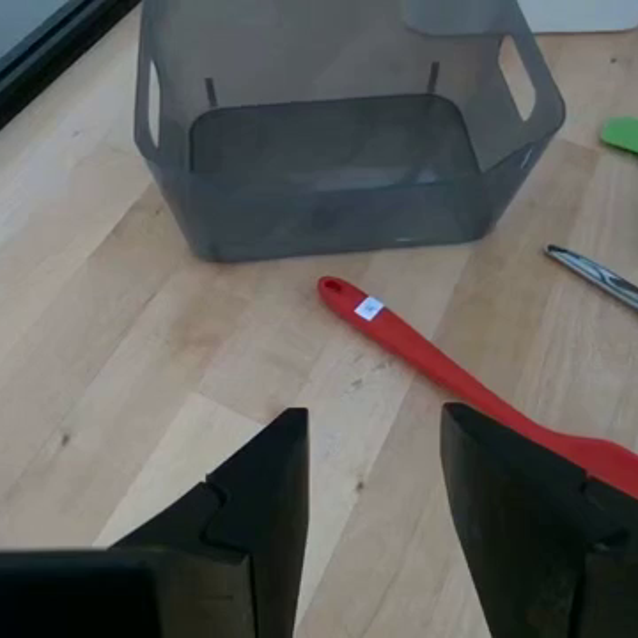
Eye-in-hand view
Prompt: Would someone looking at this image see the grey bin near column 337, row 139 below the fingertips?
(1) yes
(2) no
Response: (2) no

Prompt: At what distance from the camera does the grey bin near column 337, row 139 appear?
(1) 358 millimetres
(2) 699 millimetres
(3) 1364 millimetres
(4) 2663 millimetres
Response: (1) 358 millimetres

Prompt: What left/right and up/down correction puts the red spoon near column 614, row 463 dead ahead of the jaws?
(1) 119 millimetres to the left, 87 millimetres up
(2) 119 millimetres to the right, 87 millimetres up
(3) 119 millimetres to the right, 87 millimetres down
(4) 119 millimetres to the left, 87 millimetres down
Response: (3) 119 millimetres to the right, 87 millimetres down

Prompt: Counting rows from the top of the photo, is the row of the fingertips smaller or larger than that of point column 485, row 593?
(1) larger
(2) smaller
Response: (2) smaller

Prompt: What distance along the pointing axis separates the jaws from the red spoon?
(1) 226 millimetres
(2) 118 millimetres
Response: (2) 118 millimetres

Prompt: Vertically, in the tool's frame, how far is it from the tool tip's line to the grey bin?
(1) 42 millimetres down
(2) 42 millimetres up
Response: (2) 42 millimetres up

